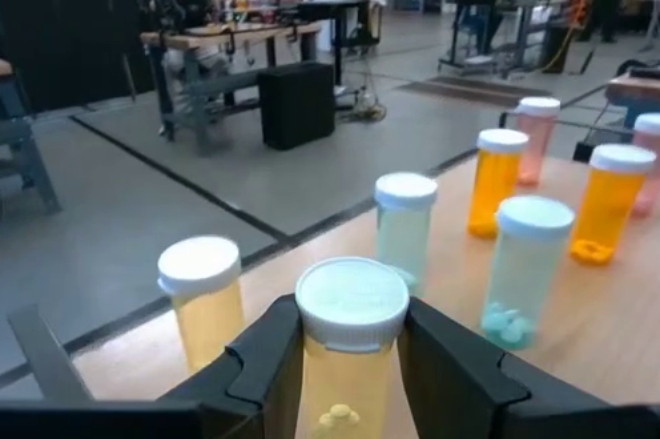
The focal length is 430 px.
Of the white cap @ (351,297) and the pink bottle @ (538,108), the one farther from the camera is the pink bottle.
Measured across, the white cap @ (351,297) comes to 2.5 centimetres.
